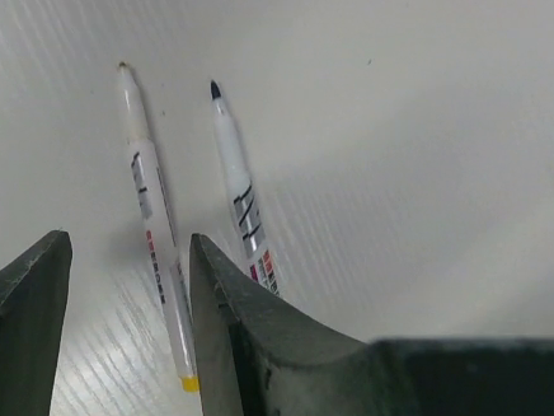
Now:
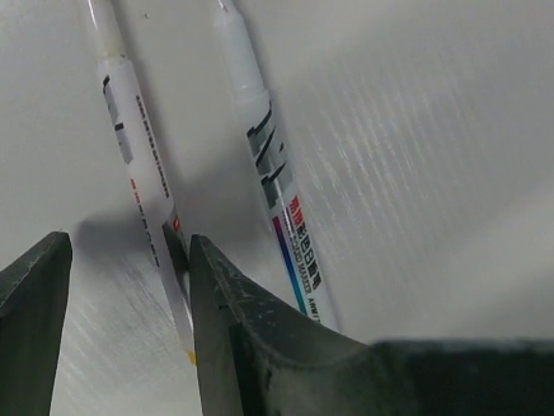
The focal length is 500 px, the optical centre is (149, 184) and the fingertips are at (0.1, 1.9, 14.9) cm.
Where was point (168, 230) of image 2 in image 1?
[174, 273]
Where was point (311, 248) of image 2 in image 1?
[278, 291]
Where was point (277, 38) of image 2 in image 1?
[255, 136]
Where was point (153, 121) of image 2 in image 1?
[165, 188]
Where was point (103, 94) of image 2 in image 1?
[130, 166]
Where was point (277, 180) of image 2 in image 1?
[254, 237]
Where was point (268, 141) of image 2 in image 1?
[248, 208]
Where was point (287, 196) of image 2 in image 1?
[261, 249]
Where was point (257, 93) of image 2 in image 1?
[241, 173]
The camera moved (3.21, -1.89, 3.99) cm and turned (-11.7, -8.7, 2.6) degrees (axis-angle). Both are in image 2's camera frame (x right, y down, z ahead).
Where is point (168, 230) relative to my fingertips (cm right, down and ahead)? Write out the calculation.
Same point in image 1: (174, 273)
Lens distortion: small
Without the rotation = (174, 273) rotated by (11.7, 8.7, -2.6) degrees = (252, 168)
Disparity in x = 252 - 168 = 84 px
Pixels from centre = 252 - 149 = 103 px
Depth = (focal length * move right - pixels from centre * move ahead) / disparity = (500 * 3.21 - 103 * 3.99) / 84 = (1605 - 410.97) / 84 = 1194.03 / 84 = 14.2 cm
Right of the camera = (x - centre x) * depth / focal length = (168 - 149) * 14.2 / 500 = 0.5 cm
Down from the camera = (y - centre y) * depth / focal length = (230 - 184) * 14.2 / 500 = 1.3 cm
From the fingertips = (right, down, depth) - fingertips = (0.5, 1.3, 14.2) - (0.1, 1.9, 14.9) = (0.4, -0.6, -0.7) cm
Would the fingertips close on that exact spot? yes
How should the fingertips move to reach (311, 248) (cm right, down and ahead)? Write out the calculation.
Same point in image 1: (278, 291)
Lens distortion: small
Without the rotation = (278, 291) rotated by (11.7, 8.7, -2.6) degrees = (362, 182)
Disparity in y = 182 - 248 = -66 px
Pixels from centre = 182 - 184 = -2 px
Depth = (focal length * move down - pixels from centre * move ahead) / disparity = (500 * (-1.89) - (-2) * 3.99) / (-66) = (-945 - (-7.98)) / (-66) = -937.02 / (-66) = 14.2 cm
Right of the camera = (x - centre x) * depth / focal length = (311 - 149) * 14.2 / 500 = 4.6 cm
Down from the camera = (y - centre y) * depth / focal length = (248 - 184) * 14.2 / 500 = 1.8 cm
From the fingertips = (right, down, depth) - fingertips = (4.6, 1.8, 14.2) - (0.1, 1.9, 14.9) = (4.5, -0.1, -0.7) cm
Would the fingertips close on that exact spot? maybe
